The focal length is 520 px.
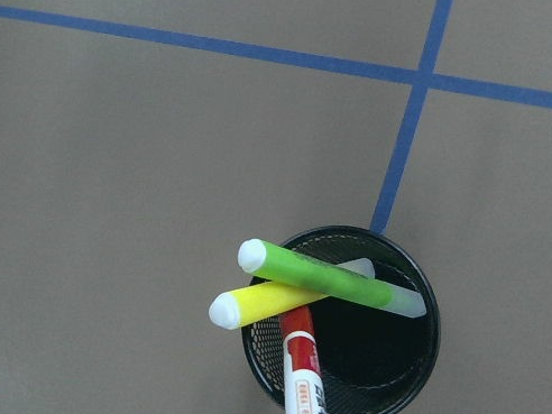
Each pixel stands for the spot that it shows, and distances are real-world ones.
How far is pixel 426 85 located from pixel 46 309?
32.0 cm

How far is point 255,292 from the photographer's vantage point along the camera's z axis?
0.205 m

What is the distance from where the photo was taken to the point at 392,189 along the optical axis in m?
0.334

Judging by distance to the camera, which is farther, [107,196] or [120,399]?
[107,196]

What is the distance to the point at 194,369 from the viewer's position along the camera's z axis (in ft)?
1.151

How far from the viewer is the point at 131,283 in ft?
1.242

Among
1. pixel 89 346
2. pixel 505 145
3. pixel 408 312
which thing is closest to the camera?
pixel 408 312

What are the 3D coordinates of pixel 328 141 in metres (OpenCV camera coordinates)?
(0.035, -0.044, 0.354)

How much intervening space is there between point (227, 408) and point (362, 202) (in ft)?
0.534

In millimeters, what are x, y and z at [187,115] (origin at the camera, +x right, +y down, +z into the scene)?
(-66, -68, 392)

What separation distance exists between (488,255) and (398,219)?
0.187 ft

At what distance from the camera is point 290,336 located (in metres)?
0.207

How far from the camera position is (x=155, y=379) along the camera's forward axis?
1.176 ft

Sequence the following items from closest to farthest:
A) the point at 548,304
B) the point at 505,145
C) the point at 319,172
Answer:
1. the point at 548,304
2. the point at 505,145
3. the point at 319,172

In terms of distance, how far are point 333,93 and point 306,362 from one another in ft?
0.710

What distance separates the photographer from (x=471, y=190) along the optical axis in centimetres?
31.9

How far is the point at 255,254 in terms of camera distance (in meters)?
0.196

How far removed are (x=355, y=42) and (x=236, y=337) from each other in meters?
0.216

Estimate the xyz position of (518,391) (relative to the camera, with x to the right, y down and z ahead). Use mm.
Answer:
(138, 104, 289)

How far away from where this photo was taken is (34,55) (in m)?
0.451

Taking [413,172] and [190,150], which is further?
[190,150]

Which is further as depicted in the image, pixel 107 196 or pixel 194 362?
pixel 107 196

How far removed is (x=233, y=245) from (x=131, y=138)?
0.121m
